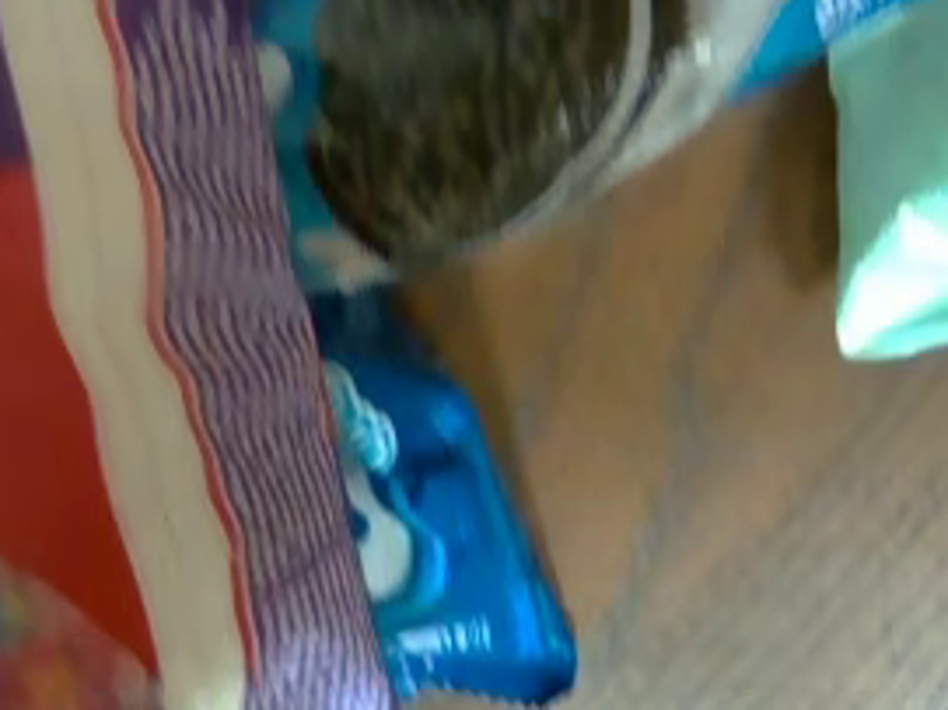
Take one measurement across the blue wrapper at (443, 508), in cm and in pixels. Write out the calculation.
True size: about 6.1 cm
Endpoints: (394, 312), (490, 696)
Size in pixels = sqrt((490 - 394)^2 + (696 - 312)^2) = 396 px
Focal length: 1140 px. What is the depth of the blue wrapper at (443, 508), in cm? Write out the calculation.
Depth = focal length * true size / size in pixels = 1140 * 6.1 / 396 = 17.6 cm
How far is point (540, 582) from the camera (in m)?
0.176
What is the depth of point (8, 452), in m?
0.095
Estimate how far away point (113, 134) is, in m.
0.102
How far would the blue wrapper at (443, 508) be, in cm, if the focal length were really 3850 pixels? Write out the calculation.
Depth = focal length * true size / size in pixels = 3850 * 6.1 / 396 = 59.3 cm
